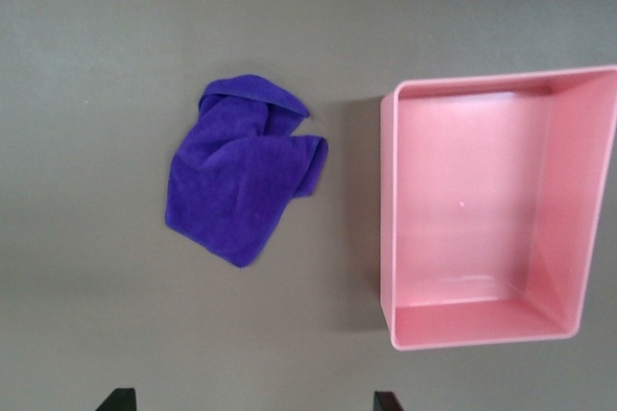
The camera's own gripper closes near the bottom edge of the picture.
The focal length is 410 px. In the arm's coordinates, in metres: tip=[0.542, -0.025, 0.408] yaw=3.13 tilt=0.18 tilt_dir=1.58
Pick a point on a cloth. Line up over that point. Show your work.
Cloth: at (239, 167)
Going straight down, the gripper lands at: (273, 209)
Error right in the image ≈ -0.042 m
Error up in the image ≈ 0.058 m
Image right, in the arm's axes = (cos(yaw), sin(yaw)) = (cos(3.13), sin(3.13)) = (-1.000, 0.012)
Image up, in the arm's axes = (-sin(yaw), cos(yaw)) = (-0.012, -1.000)
Move = error right × image right + error up × image up = -0.042 × (-1.000, 0.012) + 0.058 × (-0.012, -1.000) = (0.041, -0.059) m
Target = tip + move = (0.542, -0.025) + (0.041, -0.059) = (0.583, -0.084) m
Length of the move = √(0.041² + (-0.059)²) = 0.072 m
Lined up to begin with (within 0.02 m)? 0.072 ≥ 0.02, so no
